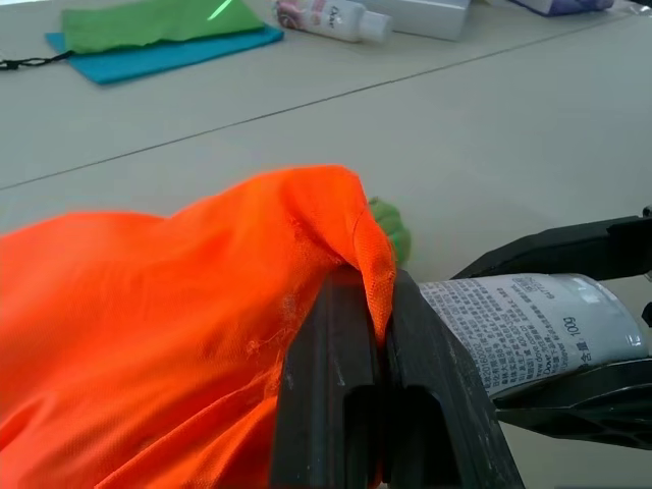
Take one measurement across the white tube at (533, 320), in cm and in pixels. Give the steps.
Actual size ≈ 3.1 cm
Opposite edges: (522, 274), (548, 376)
Size in pixels = √((548 − 522)² + (376 − 274)²) = 105 px
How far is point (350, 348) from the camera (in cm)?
6.6
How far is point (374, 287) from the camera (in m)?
0.07
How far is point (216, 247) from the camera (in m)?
0.12
